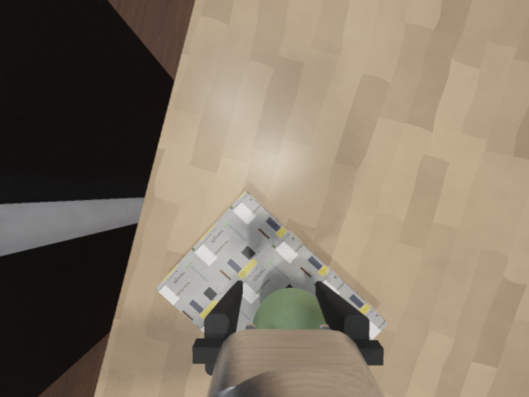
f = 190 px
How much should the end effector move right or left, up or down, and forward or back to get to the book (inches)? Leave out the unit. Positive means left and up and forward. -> [0.8, 0.2, 1.5]
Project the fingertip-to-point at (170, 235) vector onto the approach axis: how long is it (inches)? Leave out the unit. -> 2.4
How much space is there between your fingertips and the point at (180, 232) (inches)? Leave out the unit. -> 4.8
